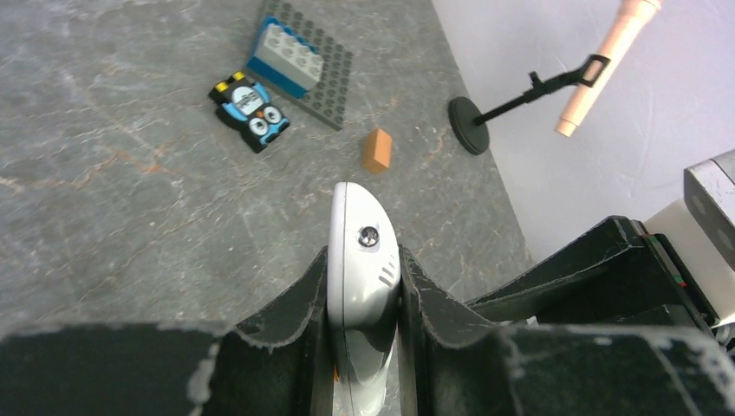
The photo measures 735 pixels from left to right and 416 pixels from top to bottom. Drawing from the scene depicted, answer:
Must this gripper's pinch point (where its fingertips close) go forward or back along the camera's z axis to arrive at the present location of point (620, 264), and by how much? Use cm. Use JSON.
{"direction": "forward", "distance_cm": 5.1}

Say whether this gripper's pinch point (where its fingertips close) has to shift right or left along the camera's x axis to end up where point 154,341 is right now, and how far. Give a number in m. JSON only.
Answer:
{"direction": "left", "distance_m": 0.018}

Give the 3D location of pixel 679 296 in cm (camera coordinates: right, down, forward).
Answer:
(14.4, 4.2, 17.3)

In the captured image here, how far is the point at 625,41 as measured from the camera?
532mm

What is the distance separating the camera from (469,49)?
79.3 centimetres

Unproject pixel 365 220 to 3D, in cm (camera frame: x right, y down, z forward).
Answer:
(-0.2, 0.3, 10.0)

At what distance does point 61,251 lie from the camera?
0.237m

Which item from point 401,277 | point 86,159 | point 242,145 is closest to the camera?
point 401,277

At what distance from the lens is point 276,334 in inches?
2.69

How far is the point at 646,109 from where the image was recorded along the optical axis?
626 mm

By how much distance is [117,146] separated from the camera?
0.278 metres

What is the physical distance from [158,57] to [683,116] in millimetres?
743

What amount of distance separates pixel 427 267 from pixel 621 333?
46.8 centimetres

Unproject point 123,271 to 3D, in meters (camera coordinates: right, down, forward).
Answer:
(-0.174, 0.044, 0.257)

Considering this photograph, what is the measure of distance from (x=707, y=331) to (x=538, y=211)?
2.072 ft

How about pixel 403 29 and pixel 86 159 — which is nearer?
pixel 86 159

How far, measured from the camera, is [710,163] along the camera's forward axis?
0.156m

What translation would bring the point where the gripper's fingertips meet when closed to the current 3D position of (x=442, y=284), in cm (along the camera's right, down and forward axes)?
(9.6, 8.4, 35.8)

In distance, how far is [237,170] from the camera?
343 millimetres

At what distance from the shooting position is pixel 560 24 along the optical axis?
688 mm

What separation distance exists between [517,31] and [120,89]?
0.705 meters

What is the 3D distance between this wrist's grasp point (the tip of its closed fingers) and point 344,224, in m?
0.053

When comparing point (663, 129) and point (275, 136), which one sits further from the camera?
point (663, 129)

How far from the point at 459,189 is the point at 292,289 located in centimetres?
54.8

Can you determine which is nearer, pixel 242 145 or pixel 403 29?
pixel 242 145

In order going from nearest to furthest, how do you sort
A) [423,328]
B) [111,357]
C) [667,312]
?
1. [111,357]
2. [423,328]
3. [667,312]

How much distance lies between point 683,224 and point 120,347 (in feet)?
0.778
